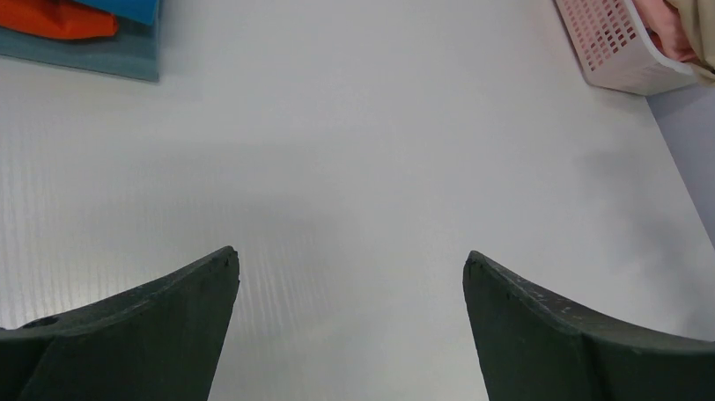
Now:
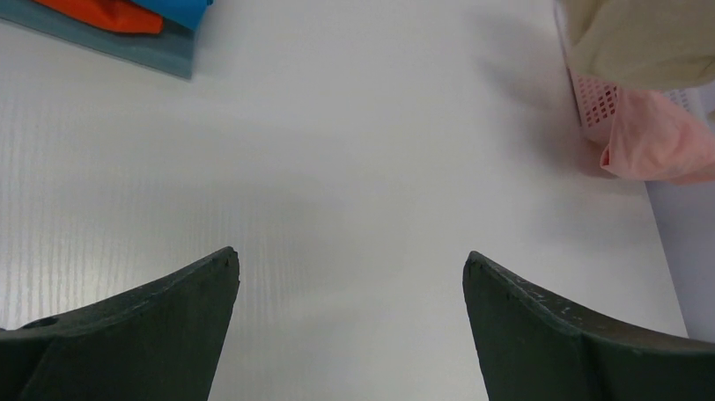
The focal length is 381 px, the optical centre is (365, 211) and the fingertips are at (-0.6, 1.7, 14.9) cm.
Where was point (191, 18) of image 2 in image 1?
[145, 12]
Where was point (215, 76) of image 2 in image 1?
[183, 77]
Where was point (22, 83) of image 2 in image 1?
out of view
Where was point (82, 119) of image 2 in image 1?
[46, 139]
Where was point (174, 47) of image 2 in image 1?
[134, 48]
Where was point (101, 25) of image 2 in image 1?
[49, 34]
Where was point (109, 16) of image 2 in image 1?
[56, 22]
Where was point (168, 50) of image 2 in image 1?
[128, 53]
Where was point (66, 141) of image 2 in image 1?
[33, 165]
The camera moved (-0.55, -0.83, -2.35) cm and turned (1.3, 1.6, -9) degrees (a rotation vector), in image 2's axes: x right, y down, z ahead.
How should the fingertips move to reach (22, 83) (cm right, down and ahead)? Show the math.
Same point in image 1: out of view, so can't triangulate
Estimated depth ≈ 24.0 cm
Right of the camera ≈ -21.9 cm
Down from the camera ≈ -8.2 cm
From the fingertips = (right, down, depth) - fingertips = (-21.9, -8.2, 24.0) - (-0.6, 1.7, 14.9) = (-21.3, -9.9, 9.1) cm
Would the fingertips close on that exact spot? no
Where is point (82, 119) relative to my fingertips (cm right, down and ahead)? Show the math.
Same point in image 1: (46, 139)
Lens distortion: small
Corrected for the turn = (46, 139) rotated by (-1.3, -1.6, 9) degrees = (44, 96)
Parallax in x = 44 - 82 = -38 px
Pixels from centre = 44 - 365 = -321 px
Depth = (focal length * move right - pixels from centre * move ahead) / parallax = (381 * (-0.55) - (-321) * (-2.35)) / (-38) = (-209.55 - 754.35) / (-38) = -963.9 / (-38) = 25.4 cm
Right of the camera ≈ -19.2 cm
Down from the camera ≈ -6.3 cm
From the fingertips = (right, down, depth) - fingertips = (-19.2, -6.3, 25.4) - (-0.6, 1.7, 14.9) = (-18.6, -8.0, 10.5) cm
Would the fingertips close on that exact spot? no
